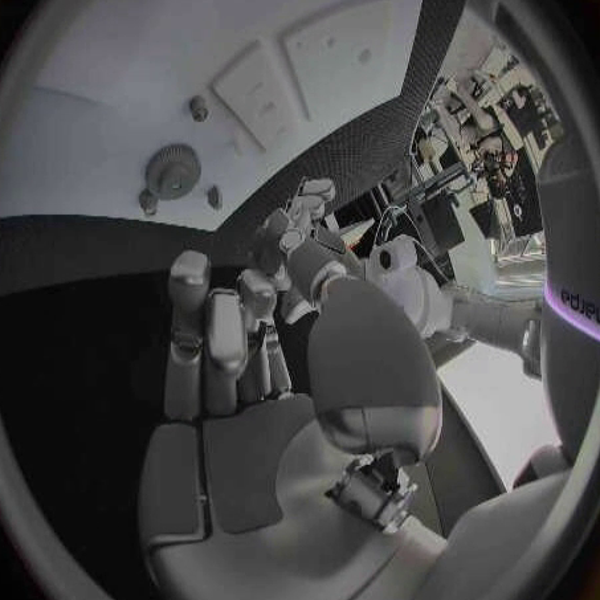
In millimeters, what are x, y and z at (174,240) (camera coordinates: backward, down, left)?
(-258, -83, 219)

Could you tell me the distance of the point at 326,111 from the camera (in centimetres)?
18.5

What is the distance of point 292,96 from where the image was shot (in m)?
0.14

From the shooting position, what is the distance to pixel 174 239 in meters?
0.25

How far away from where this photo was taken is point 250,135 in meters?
0.17

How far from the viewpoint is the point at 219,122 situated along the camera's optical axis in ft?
0.43

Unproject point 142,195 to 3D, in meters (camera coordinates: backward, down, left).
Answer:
(-0.135, -0.091, 0.171)

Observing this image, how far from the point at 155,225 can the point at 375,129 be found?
39.9cm

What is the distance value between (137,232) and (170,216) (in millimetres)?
53

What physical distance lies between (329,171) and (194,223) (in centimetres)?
28.4

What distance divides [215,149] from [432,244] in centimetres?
123.9

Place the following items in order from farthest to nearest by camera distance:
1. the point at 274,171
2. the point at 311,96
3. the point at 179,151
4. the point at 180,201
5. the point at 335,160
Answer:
1. the point at 335,160
2. the point at 274,171
3. the point at 180,201
4. the point at 311,96
5. the point at 179,151

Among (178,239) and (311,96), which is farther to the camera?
(178,239)

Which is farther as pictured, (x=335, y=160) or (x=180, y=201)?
(x=335, y=160)

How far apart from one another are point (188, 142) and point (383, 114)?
1.007 feet

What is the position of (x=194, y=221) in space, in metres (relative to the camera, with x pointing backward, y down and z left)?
(-0.249, -0.102, 0.172)

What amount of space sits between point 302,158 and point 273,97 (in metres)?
0.14

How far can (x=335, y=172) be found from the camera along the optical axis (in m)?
0.36

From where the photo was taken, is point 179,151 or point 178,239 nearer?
point 179,151

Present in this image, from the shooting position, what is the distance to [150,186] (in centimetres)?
12.6

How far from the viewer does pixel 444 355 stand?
1.90 m

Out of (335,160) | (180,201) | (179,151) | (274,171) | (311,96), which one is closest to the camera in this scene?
(179,151)

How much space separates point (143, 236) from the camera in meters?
0.19
